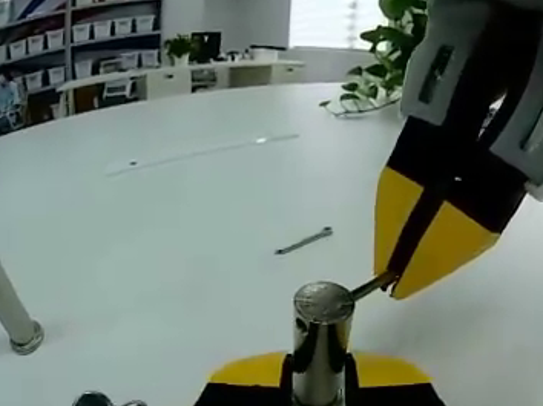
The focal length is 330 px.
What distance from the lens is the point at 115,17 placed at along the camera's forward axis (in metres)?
3.958

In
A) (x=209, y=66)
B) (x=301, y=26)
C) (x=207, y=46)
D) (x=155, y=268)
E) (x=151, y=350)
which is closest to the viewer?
(x=151, y=350)

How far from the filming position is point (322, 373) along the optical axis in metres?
0.107

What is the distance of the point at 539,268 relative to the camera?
19.5 centimetres

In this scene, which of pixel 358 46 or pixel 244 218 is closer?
pixel 244 218

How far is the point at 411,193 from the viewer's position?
110mm

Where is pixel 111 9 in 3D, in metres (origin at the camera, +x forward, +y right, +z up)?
(3.885, -2.546, 2.922)

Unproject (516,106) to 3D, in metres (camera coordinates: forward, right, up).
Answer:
(0.081, 0.079, 0.033)

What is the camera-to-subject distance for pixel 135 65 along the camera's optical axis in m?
4.371

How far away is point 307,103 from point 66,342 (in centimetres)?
75.1

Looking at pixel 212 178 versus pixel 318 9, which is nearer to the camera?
pixel 212 178

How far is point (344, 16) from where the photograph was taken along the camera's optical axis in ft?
10.246

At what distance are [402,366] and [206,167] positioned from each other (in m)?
0.332

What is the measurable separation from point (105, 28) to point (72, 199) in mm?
5012

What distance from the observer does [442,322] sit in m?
0.162

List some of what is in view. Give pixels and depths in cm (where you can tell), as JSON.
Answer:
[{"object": "thin cotter pin", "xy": [371, 285]}, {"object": "upright metal pin", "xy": [322, 331], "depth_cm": 9.6}]

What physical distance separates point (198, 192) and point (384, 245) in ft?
0.772

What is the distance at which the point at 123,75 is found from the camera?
2.784 meters
